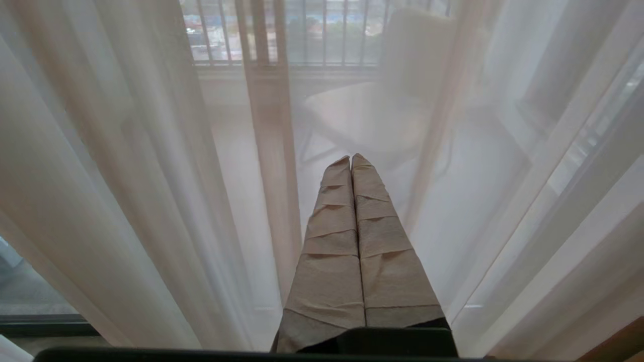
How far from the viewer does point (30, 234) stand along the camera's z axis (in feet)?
1.490

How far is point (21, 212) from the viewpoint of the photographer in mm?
424

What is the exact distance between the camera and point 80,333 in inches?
44.60

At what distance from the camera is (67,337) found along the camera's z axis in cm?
113.2

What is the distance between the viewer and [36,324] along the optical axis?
43.69 inches
